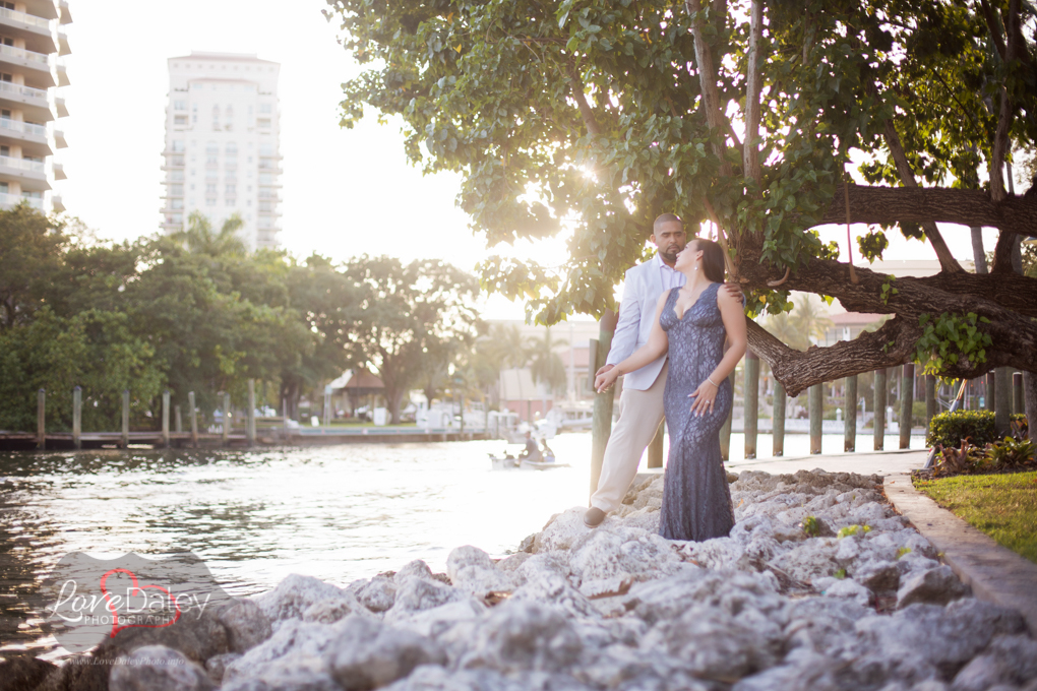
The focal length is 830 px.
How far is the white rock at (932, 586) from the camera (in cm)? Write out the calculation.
Opposite edges: (897, 607), (965, 585)
Real size ≈ 33.6 cm
Size in pixels = √((965 − 897)² + (607 − 585)²) = 71 px
Depth = focal length × real size / size in pixels = 830 × 33.6 / 71 = 392.8 cm
